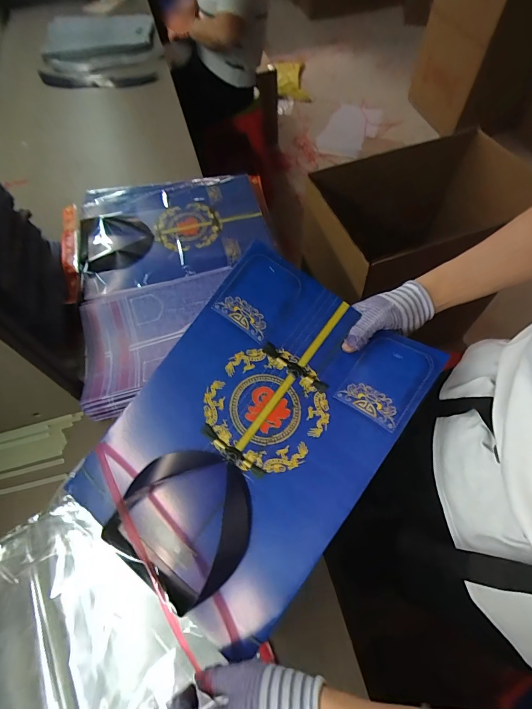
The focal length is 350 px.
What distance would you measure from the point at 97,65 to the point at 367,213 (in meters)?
1.344

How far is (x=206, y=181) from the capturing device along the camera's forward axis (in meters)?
0.885

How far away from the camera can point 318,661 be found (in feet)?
1.347

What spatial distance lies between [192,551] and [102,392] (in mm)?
291

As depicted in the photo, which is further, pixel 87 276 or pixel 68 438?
pixel 87 276

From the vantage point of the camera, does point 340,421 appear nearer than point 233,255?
Yes

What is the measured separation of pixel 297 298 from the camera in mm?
440

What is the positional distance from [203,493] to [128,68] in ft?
6.074

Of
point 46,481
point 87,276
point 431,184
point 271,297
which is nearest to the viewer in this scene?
point 271,297

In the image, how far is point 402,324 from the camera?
0.425 meters

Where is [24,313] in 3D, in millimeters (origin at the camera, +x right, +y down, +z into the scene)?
(-385, -65, 557)

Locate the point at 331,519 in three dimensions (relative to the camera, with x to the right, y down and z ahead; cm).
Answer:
(7.0, 17.4, 37.1)

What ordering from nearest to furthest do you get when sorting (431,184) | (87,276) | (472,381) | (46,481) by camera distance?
(472,381)
(46,481)
(87,276)
(431,184)

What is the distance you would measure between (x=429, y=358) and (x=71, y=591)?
0.532m

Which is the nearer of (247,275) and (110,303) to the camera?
(247,275)

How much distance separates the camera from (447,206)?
136.1 cm

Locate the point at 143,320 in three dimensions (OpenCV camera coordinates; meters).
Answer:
(-0.222, -0.062, 0.634)

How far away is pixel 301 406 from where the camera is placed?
16.64 inches

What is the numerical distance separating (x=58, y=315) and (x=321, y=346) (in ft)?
1.653

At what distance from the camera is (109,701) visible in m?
0.400

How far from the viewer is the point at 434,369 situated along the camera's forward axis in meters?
0.384

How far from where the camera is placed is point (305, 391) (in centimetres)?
42.7

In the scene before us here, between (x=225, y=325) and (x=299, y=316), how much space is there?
3.67 inches
